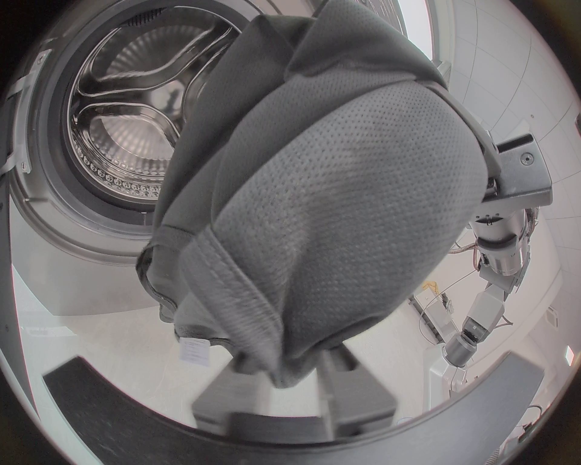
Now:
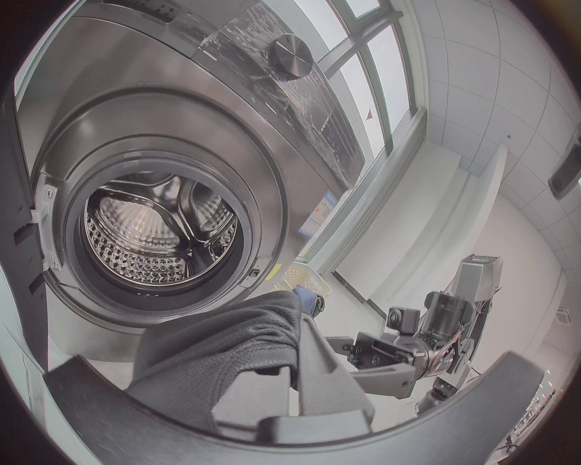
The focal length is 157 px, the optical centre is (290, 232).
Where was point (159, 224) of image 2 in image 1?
[159, 140]
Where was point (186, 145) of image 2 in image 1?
out of view
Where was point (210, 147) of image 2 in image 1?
out of view
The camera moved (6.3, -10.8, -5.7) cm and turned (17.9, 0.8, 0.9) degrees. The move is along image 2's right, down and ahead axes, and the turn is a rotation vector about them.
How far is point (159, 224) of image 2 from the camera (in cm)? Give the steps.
Same point in image 1: (159, 140)
Lens distortion: too large to triangulate
Estimated depth ~ 41.2 cm
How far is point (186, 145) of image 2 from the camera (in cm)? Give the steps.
Same point in image 1: out of view, so can't triangulate
Estimated depth ~ 14.5 cm
